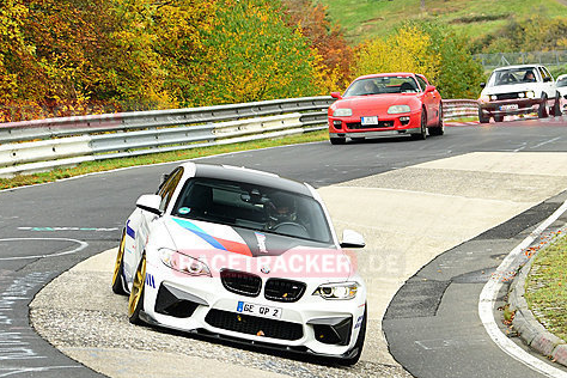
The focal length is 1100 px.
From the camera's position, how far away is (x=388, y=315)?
1136cm

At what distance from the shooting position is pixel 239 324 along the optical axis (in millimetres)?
8680

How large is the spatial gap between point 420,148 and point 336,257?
16.8m

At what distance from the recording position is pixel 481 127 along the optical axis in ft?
105

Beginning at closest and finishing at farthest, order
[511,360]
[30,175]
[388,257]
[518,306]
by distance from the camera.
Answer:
[511,360] < [518,306] < [388,257] < [30,175]

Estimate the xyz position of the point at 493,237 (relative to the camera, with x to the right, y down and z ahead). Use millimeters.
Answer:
(2957, 681, 15461)

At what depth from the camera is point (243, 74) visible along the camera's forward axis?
40.4 m

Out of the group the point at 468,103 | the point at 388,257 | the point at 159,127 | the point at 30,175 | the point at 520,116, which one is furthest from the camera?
the point at 468,103

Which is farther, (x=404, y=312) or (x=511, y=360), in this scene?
(x=404, y=312)

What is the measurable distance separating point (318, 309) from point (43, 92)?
24807mm

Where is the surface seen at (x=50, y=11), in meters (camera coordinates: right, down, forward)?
(-7.03, -5.37, 32.98)

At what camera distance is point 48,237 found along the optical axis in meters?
14.1

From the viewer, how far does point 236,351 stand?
8.64 meters

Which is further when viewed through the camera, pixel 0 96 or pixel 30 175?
pixel 0 96

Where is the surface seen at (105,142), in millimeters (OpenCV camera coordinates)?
(-3950, -1025, 24380)

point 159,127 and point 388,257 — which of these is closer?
point 388,257

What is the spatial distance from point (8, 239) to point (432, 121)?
17000 millimetres

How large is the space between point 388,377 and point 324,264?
3.50ft

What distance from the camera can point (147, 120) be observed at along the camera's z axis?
1033 inches

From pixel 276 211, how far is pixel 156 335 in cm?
183

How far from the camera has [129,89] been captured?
129 ft

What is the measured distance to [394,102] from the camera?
1081 inches

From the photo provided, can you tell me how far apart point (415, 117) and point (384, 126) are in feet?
2.87
